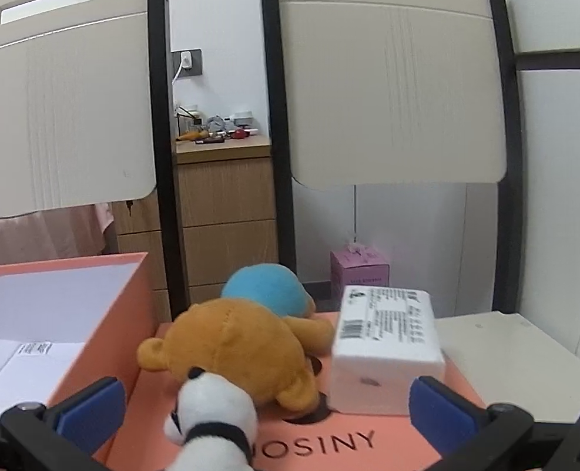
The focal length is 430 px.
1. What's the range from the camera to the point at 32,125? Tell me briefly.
The camera depth at the point at 32,125 is 466 mm.
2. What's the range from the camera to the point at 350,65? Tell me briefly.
The camera depth at the point at 350,65 is 492 mm.
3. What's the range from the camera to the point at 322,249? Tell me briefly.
The camera depth at the point at 322,249 is 1469 mm.
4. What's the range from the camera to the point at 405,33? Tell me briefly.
The camera depth at the point at 405,33 is 494 mm.
